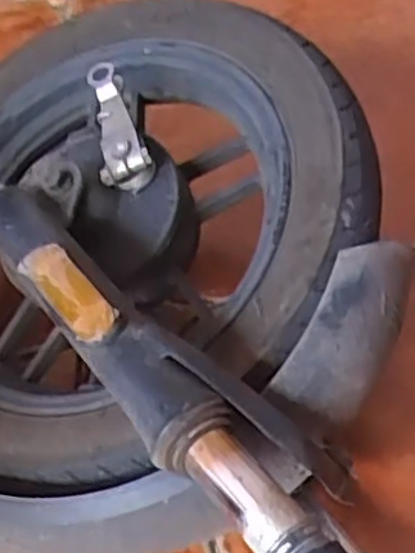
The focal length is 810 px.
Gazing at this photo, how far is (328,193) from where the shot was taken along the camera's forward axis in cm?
46.6

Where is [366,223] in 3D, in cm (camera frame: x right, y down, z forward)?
(9.1, -2.9, 46.2)

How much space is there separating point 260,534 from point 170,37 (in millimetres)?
355

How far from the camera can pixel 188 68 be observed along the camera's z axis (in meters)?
0.563

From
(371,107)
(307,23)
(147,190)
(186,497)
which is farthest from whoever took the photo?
(307,23)

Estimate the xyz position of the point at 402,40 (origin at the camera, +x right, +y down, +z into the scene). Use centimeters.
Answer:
(18.8, -22.4, 80.2)

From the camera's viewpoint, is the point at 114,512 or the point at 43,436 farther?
the point at 43,436

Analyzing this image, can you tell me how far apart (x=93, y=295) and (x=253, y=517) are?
0.143 metres

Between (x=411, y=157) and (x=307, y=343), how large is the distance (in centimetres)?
33.5

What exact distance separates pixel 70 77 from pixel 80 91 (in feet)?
0.038

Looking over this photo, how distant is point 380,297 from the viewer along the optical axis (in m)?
0.427

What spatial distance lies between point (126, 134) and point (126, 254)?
2.89 inches

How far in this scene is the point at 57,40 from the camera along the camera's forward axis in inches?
23.48

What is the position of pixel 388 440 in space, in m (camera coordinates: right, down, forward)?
(0.122, 0.111, 0.530)

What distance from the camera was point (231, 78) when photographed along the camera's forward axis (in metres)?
0.540

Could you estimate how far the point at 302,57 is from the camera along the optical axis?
50.8cm

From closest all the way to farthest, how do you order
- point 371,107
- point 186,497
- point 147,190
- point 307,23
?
1. point 186,497
2. point 147,190
3. point 371,107
4. point 307,23

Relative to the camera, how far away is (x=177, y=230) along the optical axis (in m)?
0.515

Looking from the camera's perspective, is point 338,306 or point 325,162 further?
point 325,162

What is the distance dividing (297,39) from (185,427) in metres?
0.269

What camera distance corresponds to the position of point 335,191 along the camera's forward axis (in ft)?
1.522

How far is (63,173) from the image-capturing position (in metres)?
0.500

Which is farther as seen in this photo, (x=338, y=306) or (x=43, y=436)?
(x=43, y=436)
